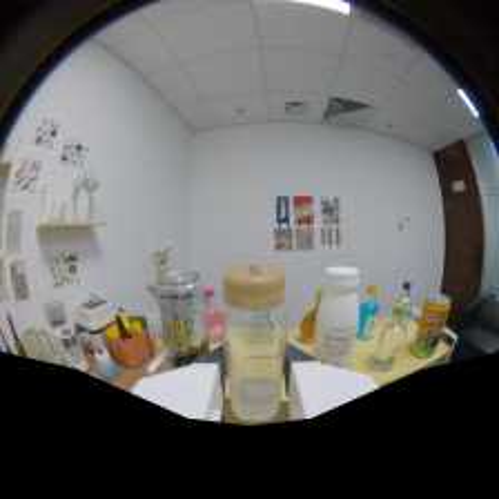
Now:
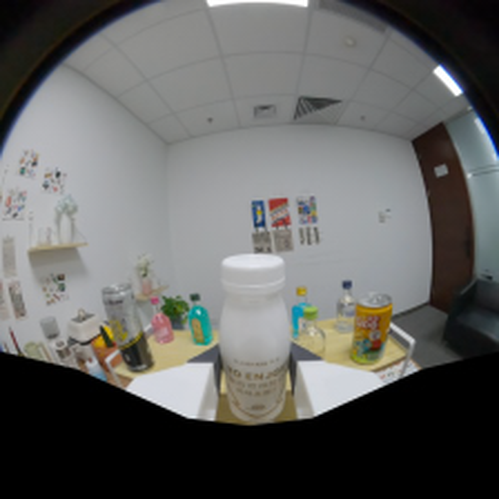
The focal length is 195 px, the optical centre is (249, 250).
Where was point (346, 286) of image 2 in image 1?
[406, 287]
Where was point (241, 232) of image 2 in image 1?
[264, 228]
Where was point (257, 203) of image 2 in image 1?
[282, 199]
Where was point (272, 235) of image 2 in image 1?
[295, 232]
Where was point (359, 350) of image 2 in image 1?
[423, 346]
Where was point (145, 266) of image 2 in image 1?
[164, 252]
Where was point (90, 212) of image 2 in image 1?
[110, 191]
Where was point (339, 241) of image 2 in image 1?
[359, 245]
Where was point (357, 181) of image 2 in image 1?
[381, 187]
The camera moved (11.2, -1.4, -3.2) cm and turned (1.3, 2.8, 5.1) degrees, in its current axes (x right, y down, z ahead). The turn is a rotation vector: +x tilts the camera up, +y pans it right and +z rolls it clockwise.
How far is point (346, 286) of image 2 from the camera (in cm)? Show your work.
In image 1: (406, 287)
Lens distortion: too large to triangulate
Depth by eye ≈ 31.0 cm
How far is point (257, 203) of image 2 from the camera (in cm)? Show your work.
In image 1: (282, 199)
Lens distortion: small
Corrected for the turn = (282, 199) rotated by (-1.3, -2.8, -5.1) degrees = (268, 202)
Shift in x = 268 − 257 = 11 px
Pixels from centre = 268 − 249 = 19 px
Depth = (focal length × move right − pixels from centre × move ahead) ÷ shift = (195 × 11.2 − 19 × (-3.2)) ÷ 11 = (2184 − (-60.8)) ÷ 11 = 2244.8 ÷ 11 = 204.1 cm
